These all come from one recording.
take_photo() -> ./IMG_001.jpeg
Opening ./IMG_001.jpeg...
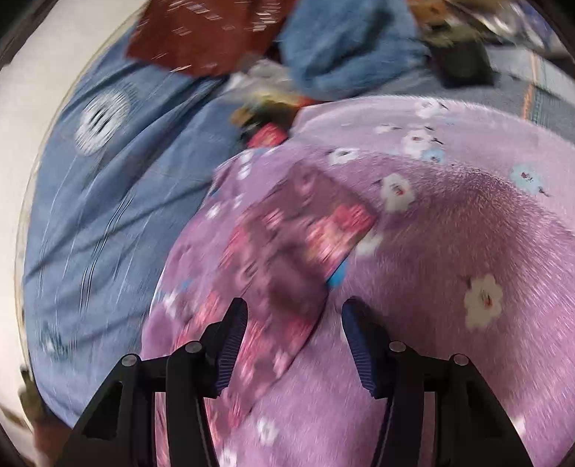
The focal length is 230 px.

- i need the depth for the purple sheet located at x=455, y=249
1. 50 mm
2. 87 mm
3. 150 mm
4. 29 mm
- 2. 87 mm
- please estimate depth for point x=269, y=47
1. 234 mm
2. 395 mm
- 1. 234 mm
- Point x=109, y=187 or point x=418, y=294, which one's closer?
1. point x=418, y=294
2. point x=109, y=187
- 1. point x=418, y=294
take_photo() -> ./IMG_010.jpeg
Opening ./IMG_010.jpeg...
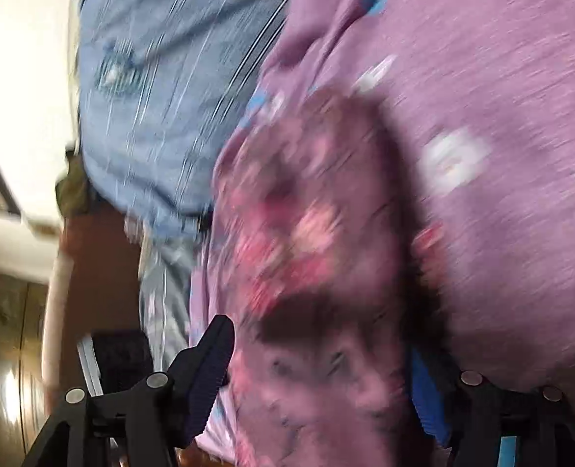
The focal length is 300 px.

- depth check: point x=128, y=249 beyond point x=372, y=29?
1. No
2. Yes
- 2. Yes
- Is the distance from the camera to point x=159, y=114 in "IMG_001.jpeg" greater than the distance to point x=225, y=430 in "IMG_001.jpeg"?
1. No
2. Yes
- 2. Yes
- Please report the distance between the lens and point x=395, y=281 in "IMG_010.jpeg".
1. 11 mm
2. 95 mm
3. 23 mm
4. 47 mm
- 2. 95 mm
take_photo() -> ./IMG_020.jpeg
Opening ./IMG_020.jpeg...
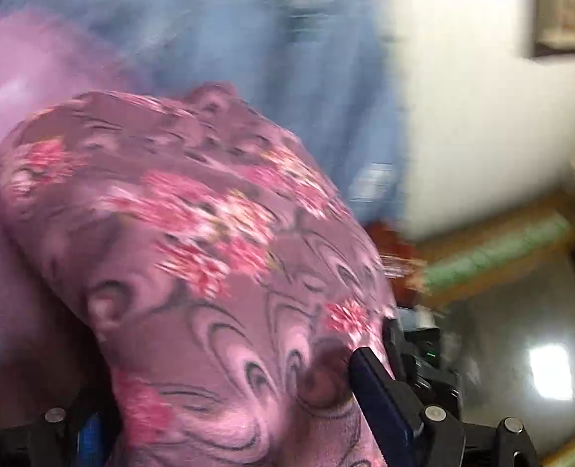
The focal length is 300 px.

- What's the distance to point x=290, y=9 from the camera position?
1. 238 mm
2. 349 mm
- 2. 349 mm
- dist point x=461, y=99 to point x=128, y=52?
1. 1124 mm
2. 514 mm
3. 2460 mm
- 1. 1124 mm
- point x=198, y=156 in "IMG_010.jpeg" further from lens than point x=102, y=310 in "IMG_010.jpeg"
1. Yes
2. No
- 2. No
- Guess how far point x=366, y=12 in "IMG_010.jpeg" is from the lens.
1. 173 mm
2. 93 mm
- 1. 173 mm
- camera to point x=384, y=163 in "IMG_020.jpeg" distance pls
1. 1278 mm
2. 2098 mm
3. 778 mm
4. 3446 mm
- 3. 778 mm
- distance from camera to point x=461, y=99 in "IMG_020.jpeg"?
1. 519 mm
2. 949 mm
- 2. 949 mm
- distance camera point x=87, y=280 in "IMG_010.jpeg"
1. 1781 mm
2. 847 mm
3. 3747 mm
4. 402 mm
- 2. 847 mm
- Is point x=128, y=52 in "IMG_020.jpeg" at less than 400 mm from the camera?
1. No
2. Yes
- 2. Yes
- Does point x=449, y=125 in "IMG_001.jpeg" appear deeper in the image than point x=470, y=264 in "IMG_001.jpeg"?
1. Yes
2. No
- 1. Yes
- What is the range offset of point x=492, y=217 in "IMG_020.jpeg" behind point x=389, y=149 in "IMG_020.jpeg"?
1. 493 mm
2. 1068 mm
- 2. 1068 mm
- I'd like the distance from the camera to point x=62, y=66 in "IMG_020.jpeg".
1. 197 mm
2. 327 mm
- 1. 197 mm
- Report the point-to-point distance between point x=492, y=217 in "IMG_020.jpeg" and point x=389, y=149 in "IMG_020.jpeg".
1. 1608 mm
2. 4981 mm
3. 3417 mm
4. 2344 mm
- 1. 1608 mm
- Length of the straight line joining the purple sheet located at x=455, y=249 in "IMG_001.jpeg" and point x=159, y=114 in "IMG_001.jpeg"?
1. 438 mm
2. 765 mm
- 1. 438 mm
